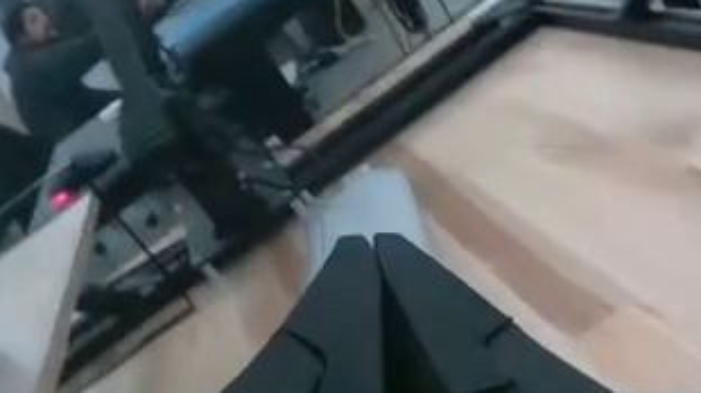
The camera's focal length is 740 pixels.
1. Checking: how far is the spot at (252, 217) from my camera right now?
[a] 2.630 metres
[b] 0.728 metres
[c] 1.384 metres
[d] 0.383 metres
[b] 0.728 metres
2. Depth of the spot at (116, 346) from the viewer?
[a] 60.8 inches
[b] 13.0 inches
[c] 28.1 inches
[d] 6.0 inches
[c] 28.1 inches
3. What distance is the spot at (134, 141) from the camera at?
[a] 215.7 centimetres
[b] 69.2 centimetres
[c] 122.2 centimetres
[b] 69.2 centimetres
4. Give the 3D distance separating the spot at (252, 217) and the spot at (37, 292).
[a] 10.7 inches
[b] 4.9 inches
[a] 10.7 inches
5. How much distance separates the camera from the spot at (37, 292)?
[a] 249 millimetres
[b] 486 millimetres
[b] 486 millimetres
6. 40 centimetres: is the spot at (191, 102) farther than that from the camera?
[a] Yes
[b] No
[a] Yes
